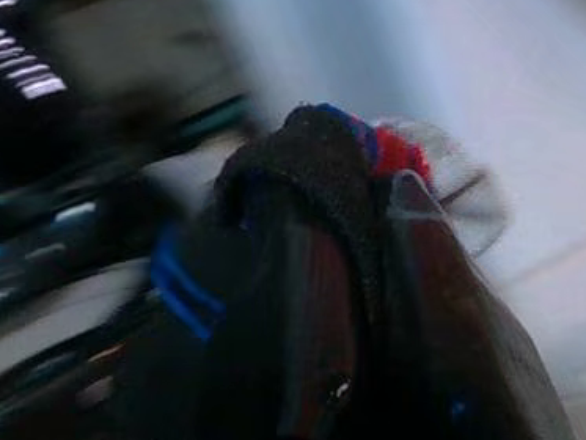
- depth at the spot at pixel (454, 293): 68 mm
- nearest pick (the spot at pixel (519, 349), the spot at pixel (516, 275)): the spot at pixel (519, 349)
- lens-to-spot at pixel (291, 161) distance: 85 mm
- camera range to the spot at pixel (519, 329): 72 mm
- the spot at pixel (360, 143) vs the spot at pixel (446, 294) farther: the spot at pixel (360, 143)
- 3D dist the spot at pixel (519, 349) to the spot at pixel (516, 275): 244 mm
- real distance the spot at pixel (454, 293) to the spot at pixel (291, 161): 29 mm
